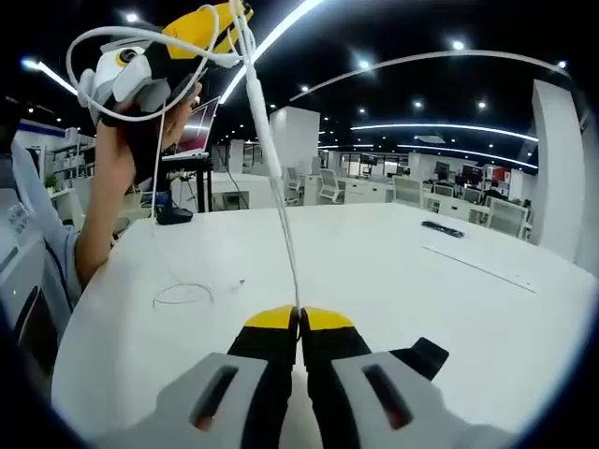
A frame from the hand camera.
Depth comparison between the surface at (228, 142) and the black Velcro strap near (426, 358): which is farther? Answer in a sentence.

Depth comparison of the surface at (228, 142) and the black Velcro strap near (426, 358): the farther is the surface at (228, 142).

the surface at (314, 123) vs the laptop near (195, 131), which is further away
Answer in a sentence.

Of the surface at (314, 123) and the laptop near (195, 131), the one with the larger depth is the surface at (314, 123).

what is distance of the surface at (178, 180) to the camera
(in feet) Answer in a sentence.

Relative to the camera, the surface at (178, 180) sits at a depth of 5.3 feet.

Is the surface at (345, 65) or is the surface at (303, 189) the farther one from the camera? Answer in a sentence.

Measured from the camera, the farther of the surface at (345, 65) and the surface at (303, 189) is the surface at (303, 189).

